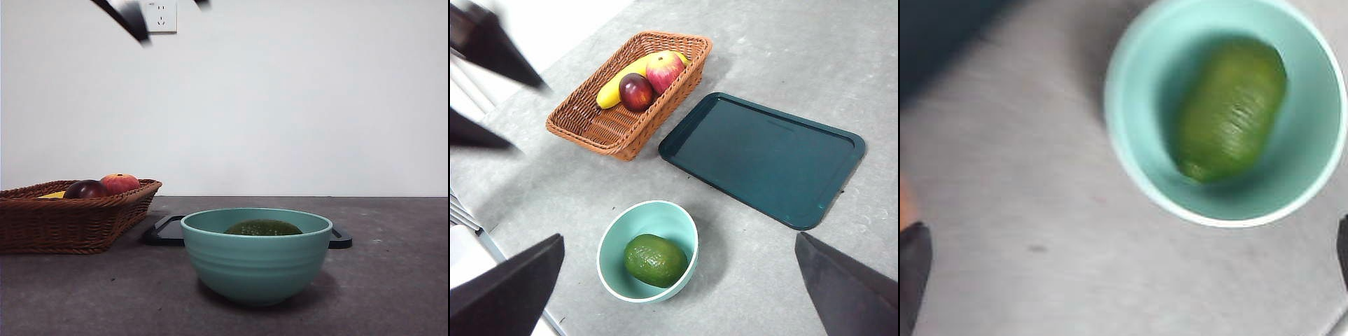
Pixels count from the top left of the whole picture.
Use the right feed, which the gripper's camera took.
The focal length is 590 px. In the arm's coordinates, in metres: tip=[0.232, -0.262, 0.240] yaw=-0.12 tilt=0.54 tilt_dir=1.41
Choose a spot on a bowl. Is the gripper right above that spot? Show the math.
Bowl: at (1141, 151)
Where the gripper would land: (1130, 215)
Error right in the image ≈ 0.005 m
Error up in the image ≈ 0.034 m
Image right, in the arm's axes = (cos(yaw), sin(yaw)) = (cos(-0.12), sin(-0.12)) = (0.993, -0.120)
Image up, in the arm's axes = (-sin(yaw), cos(yaw)) = (0.120, 0.993)
Move = error right × image right + error up × image up = 0.005 × (0.993, -0.120) + 0.034 × (0.120, 0.993) = (0.009, 0.033) m
Goal = tip + move = (0.232, -0.262) + (0.009, 0.033) = (0.241, -0.229) m
Distance to move = √(0.009² + 0.033²) = 0.034 m
Lined up (within 0.02 m)? 0.034 ≥ 0.02, so no
